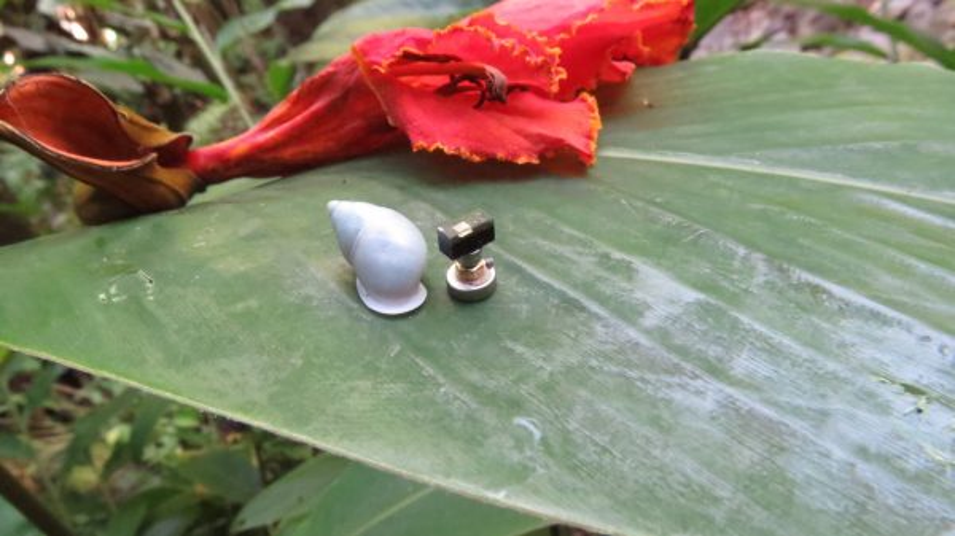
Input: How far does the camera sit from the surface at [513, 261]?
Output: 11.5 centimeters
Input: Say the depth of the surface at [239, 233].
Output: 11.9 centimeters
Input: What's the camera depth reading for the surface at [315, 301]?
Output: 11.1 centimeters
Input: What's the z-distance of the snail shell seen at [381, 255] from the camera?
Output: 10.8 centimeters
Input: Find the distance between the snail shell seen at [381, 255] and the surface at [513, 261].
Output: 1.5 centimeters
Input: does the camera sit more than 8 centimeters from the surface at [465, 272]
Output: Yes
